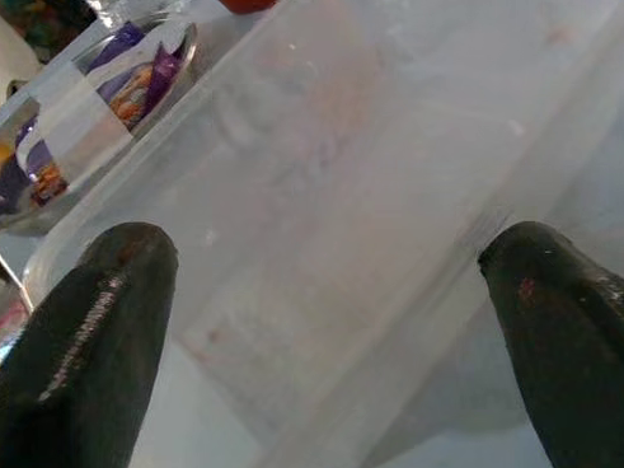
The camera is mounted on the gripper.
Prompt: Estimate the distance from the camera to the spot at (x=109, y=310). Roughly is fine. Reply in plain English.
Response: The range from the camera to the spot at (x=109, y=310) is 7cm.

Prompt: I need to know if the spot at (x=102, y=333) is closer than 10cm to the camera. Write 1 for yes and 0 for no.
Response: 1

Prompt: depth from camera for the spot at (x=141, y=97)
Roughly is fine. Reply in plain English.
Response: The camera's distance to the spot at (x=141, y=97) comes out to 26cm.

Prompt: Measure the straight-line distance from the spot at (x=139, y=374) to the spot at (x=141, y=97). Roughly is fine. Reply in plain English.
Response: In the real scene, the spot at (x=139, y=374) and the spot at (x=141, y=97) are separated by 21cm, point to point.

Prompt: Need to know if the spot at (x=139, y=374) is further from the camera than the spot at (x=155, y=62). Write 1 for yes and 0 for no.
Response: 0

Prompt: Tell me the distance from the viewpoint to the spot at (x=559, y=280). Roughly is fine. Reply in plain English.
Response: The camera's distance to the spot at (x=559, y=280) comes out to 8cm.

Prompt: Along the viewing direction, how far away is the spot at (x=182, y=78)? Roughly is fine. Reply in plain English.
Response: The spot at (x=182, y=78) appears at a camera distance of 26cm.

